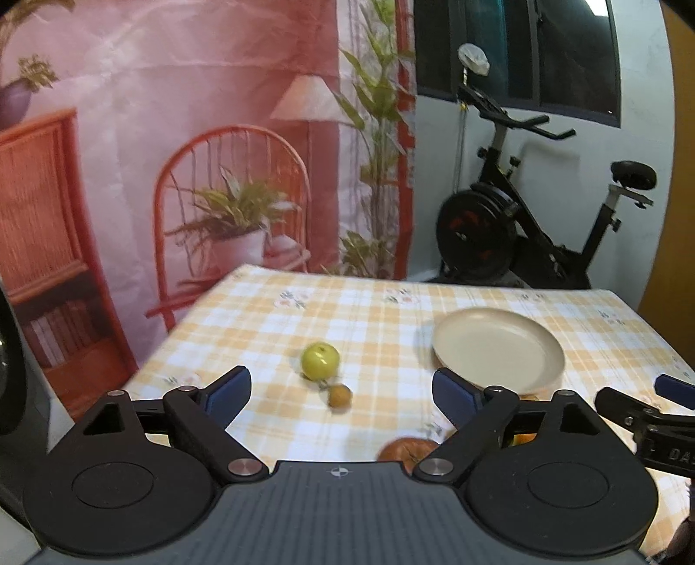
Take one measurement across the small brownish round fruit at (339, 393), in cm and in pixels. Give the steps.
True span ≈ 3.0 cm
Endpoints: (339, 383), (339, 410)
Apparent span = 410 − 383 = 27 px
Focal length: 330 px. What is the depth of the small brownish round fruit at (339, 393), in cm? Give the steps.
Distance = focal length × true span / apparent span = 330 × 3.0 / 27 = 36.7 cm
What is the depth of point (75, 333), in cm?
47.5
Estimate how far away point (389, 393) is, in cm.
36.9
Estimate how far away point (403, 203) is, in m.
1.119
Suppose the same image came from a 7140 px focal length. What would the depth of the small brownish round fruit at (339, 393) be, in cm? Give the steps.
Distance = focal length × true span / apparent span = 7140 × 3.0 / 27 = 793.3 cm
